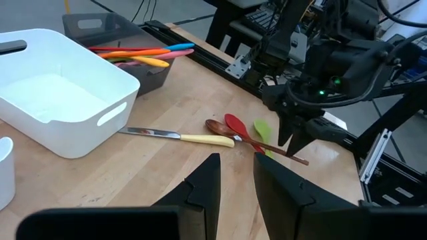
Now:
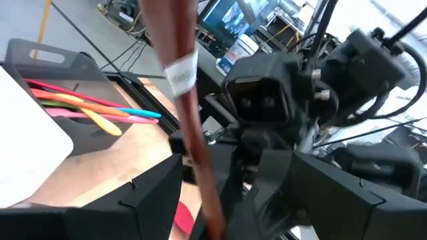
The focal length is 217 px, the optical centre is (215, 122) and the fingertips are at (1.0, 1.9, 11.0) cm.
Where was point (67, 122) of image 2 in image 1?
[128, 67]
